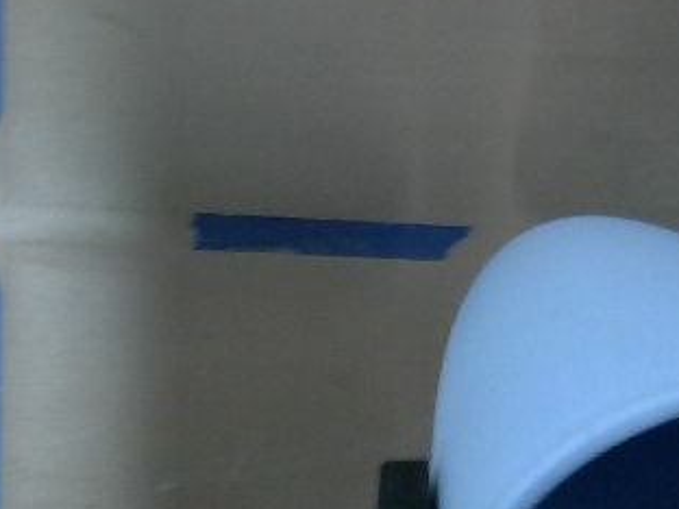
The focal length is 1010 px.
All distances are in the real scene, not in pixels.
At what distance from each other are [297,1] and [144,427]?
12.6cm

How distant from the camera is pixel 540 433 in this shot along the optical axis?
147mm

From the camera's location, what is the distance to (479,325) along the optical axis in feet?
0.67

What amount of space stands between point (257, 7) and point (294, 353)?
95 millimetres

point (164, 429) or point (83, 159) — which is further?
point (164, 429)

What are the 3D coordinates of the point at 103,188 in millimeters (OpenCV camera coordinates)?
(-63, -18, 271)

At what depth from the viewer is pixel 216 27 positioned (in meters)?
0.26

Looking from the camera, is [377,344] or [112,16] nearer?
[112,16]

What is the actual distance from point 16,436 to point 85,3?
0.12m

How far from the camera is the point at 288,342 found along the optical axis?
0.929 ft

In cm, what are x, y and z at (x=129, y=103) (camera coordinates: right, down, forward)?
(-5.5, -4.0, 26.5)

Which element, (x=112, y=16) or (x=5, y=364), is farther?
(x=5, y=364)

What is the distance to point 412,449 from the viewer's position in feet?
0.96

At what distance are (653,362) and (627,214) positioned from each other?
4.67 inches

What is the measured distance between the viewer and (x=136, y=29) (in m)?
0.26

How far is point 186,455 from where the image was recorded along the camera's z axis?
11.53 inches

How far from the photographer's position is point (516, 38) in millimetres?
259

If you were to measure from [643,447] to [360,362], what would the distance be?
88mm

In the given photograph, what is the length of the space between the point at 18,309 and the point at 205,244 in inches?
2.15

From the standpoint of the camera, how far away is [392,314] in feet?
0.92

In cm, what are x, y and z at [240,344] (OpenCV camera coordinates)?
(-2.7, 2.5, 28.3)
